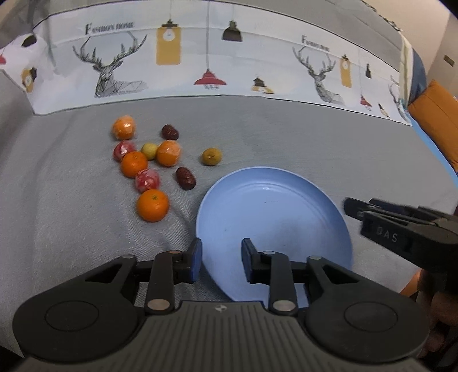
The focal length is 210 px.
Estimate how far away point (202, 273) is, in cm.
21.3
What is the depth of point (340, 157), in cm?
39.4
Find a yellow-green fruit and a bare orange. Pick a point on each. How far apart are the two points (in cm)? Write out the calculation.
Yellow-green fruit: at (212, 155), depth ~ 30.7 cm
Bare orange: at (153, 202), depth ~ 23.4 cm
Offset across the image ~ 9.0 cm
Depth offset = 30.7 - 23.4 = 7.3 cm
Total distance = sqrt(offset across the image**2 + depth offset**2) = sqrt(9.0**2 + 7.3**2) = 11.6 cm
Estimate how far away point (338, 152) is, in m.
0.41
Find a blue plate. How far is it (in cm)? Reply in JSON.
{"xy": [272, 207], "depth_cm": 28.3}
